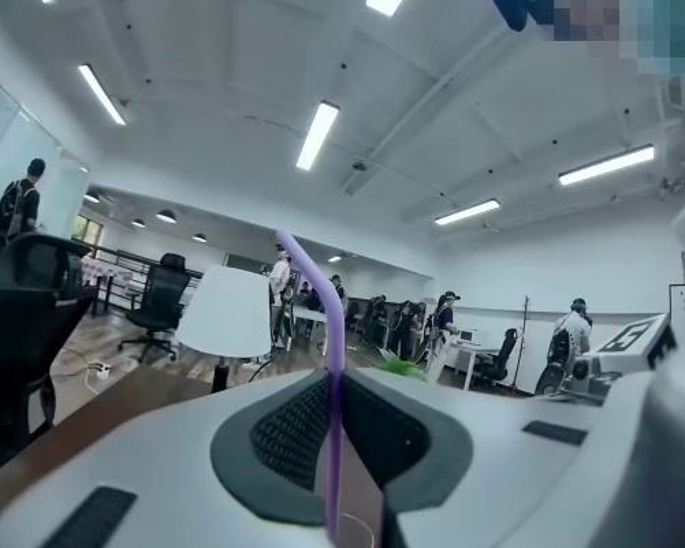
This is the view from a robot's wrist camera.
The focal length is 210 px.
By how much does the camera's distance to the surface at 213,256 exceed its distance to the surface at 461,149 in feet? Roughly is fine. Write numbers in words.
seven feet
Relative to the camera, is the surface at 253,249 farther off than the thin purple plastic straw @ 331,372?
yes
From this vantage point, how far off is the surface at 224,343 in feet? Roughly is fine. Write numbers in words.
one foot
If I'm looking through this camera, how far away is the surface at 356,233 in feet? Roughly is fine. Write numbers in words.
fourteen feet
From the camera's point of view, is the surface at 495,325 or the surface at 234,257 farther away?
the surface at 234,257
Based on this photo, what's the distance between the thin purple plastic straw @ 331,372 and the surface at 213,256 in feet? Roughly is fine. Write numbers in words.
nineteen feet
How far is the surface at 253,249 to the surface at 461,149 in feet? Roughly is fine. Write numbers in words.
sixteen feet
